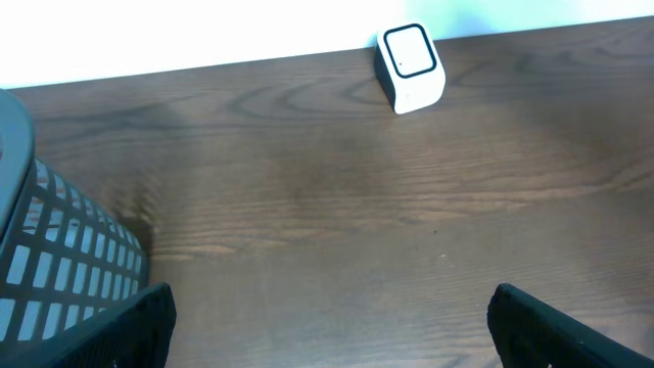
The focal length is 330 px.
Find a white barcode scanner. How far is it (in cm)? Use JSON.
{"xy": [410, 71], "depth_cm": 52.4}
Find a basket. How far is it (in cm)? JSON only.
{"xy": [74, 265], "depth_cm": 28.8}
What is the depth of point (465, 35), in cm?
64.5
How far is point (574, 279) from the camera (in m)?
0.461
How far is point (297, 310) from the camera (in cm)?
44.4
